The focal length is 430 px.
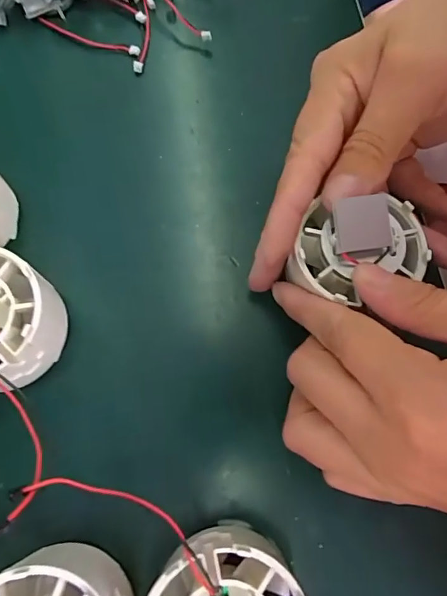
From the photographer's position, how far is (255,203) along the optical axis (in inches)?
8.13

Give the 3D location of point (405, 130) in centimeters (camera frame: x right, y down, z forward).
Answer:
(6.6, -6.1, 14.9)

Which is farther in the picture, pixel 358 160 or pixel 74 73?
pixel 74 73

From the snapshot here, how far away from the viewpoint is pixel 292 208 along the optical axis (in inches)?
6.14

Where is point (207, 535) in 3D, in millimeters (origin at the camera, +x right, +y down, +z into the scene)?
(-4, 81, 149)

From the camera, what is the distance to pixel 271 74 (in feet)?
0.761

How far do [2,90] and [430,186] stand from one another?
0.223m

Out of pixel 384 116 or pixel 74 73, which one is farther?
pixel 74 73

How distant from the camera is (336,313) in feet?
0.490

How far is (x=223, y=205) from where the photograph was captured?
20.7 cm

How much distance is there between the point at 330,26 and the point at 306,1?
0.090 ft

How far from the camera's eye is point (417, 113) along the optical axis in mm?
146

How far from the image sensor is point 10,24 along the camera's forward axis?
24.0 centimetres

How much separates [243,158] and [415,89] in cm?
9.0

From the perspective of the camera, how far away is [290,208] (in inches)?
6.14

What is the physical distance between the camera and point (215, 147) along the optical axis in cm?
21.5

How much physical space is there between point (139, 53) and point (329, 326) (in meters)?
0.185

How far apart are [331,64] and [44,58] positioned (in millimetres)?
165

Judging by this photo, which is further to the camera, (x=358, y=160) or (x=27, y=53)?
(x=27, y=53)

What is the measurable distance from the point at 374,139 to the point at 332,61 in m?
0.037

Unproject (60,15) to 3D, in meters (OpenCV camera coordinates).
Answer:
(-0.091, -0.160, 0.242)
